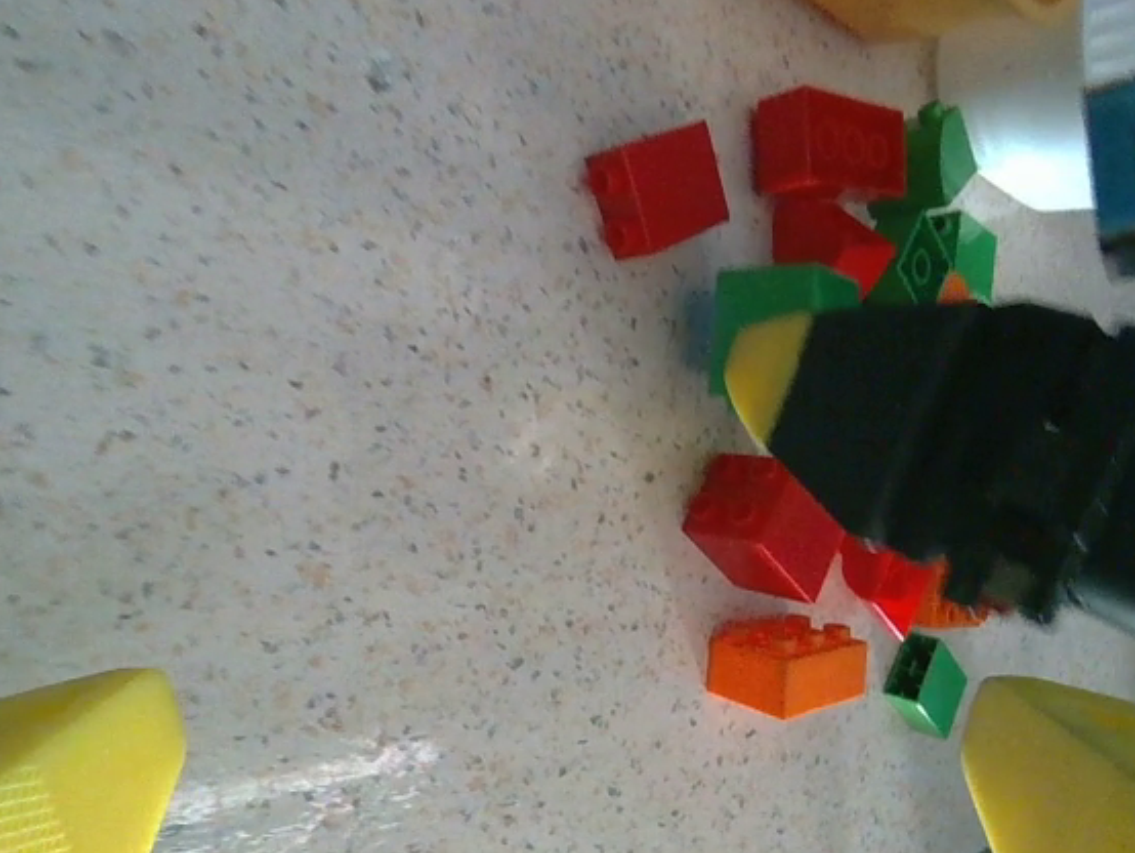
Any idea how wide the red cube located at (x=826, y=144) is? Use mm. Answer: roughly 33 millimetres
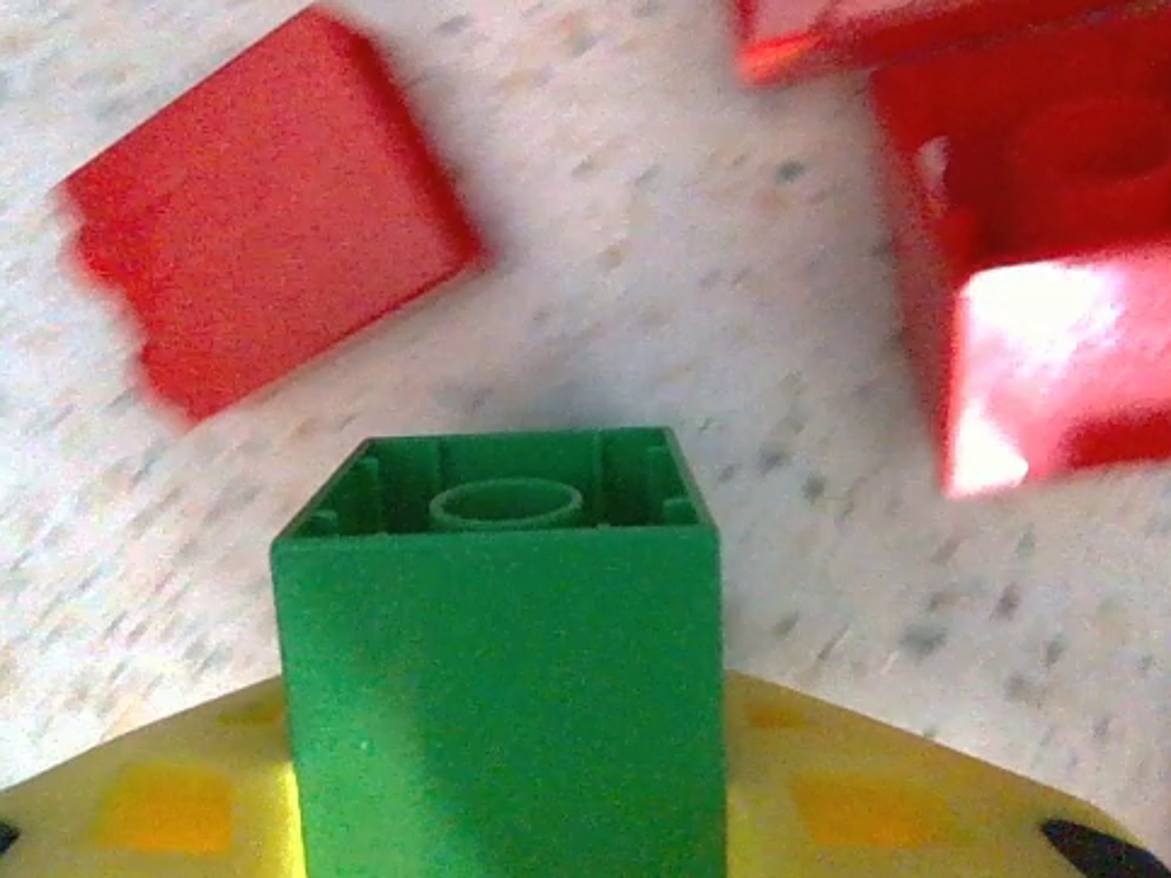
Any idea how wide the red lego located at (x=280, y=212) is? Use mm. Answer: roughly 38 millimetres
